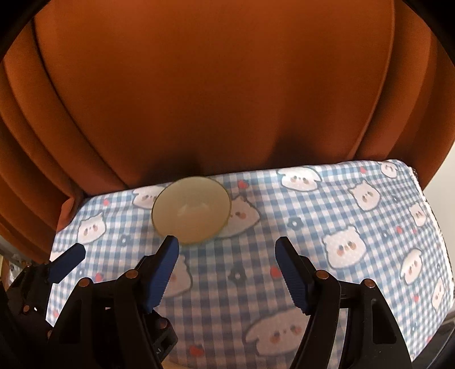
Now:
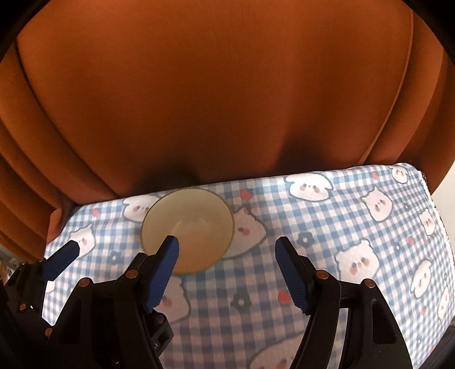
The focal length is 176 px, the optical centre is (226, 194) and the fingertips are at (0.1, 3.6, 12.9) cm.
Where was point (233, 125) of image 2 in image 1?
[230, 124]
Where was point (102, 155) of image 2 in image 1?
[116, 149]
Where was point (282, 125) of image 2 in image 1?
[273, 124]
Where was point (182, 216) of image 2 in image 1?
[187, 201]
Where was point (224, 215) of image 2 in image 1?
[224, 200]
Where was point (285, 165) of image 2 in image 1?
[277, 159]
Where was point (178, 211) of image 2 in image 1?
[183, 197]
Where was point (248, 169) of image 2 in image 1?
[244, 162]
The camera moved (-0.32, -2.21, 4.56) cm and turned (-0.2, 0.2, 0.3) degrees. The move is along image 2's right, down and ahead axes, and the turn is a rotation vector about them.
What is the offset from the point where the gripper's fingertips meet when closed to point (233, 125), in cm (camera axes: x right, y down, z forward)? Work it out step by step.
Match in image 1: (230, 124)
Lens distortion: small
Without the rotation = (230, 124) rotated by (0.2, -0.2, -0.3) degrees = (229, 123)
Parallax in x = 229 - 233 = -4 px, too small to triangulate
Depth by eye ~ 24.3 cm
Right of the camera ~ 1.0 cm
Down from the camera ~ -10.2 cm
Offset = (right, down, depth) - fingertips = (1.0, -10.2, 24.3) - (0.1, 3.6, 12.9) = (0.9, -13.8, 11.4) cm
Is that point where the fingertips would close? no
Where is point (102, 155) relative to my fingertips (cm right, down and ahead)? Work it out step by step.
Match in image 1: (116, 149)
Lens distortion: too large to triangulate
Depth by eye ~ 23.9 cm
Right of the camera ~ -21.2 cm
Down from the camera ~ -6.7 cm
Offset = (right, down, depth) - fingertips = (-21.2, -6.7, 23.9) - (0.1, 3.6, 12.9) = (-21.3, -10.3, 11.0) cm
Is that point where the fingertips would close? no
